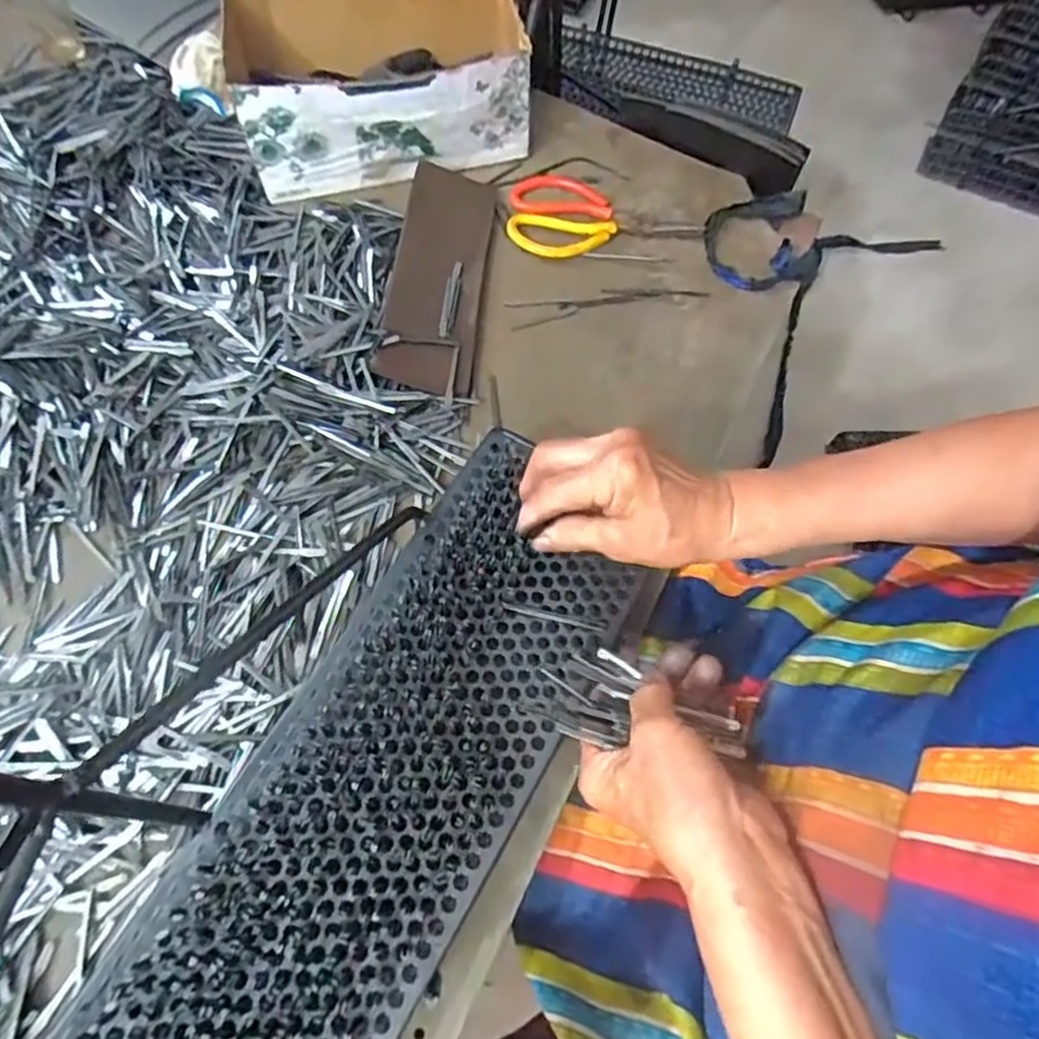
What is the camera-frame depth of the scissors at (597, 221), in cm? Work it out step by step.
Opposite edges: (509, 188), (702, 236)
True size parallel to the image plane ≈ 20.3 cm
Apparent size = √((702 − 509)² + (236 − 188)²) = 199 px
Focal length ≈ 680 px
Depth = focal length × true size / apparent size = 680 × 20.3 / 199 = 69.4 cm
